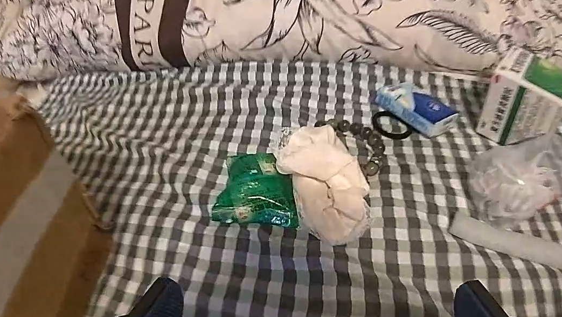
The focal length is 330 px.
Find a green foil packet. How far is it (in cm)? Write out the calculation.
Location: (256, 194)
Edges: (254, 223), (259, 153)
Size in the image = √((259 − 254)² + (223 − 153)²) = 70 px
Real size ≈ 5.6 cm
Depth = focal length × real size / size in the image = 330 × 5.6 / 70 = 26.4 cm
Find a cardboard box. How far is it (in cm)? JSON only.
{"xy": [526, 99], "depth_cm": 25.1}
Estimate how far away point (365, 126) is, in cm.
32.2
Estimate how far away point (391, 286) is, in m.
0.210
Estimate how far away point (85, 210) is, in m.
0.195
